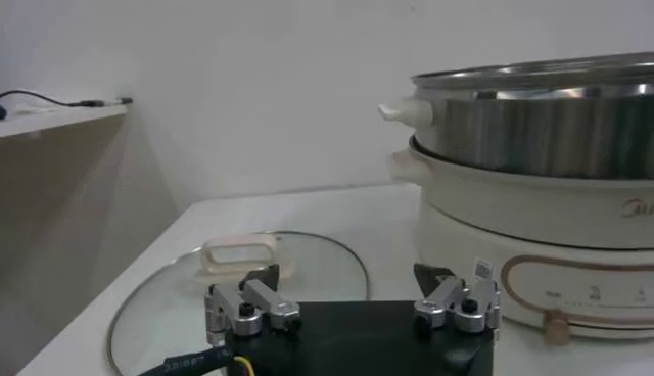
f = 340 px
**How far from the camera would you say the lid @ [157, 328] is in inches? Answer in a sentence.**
The lid @ [157, 328] sits 13.6 inches from the camera.

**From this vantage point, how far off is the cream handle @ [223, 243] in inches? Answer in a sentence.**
The camera is separated from the cream handle @ [223, 243] by 14.3 inches.

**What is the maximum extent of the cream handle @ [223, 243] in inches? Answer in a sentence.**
Along its longest axis, the cream handle @ [223, 243] measures 3.4 inches.

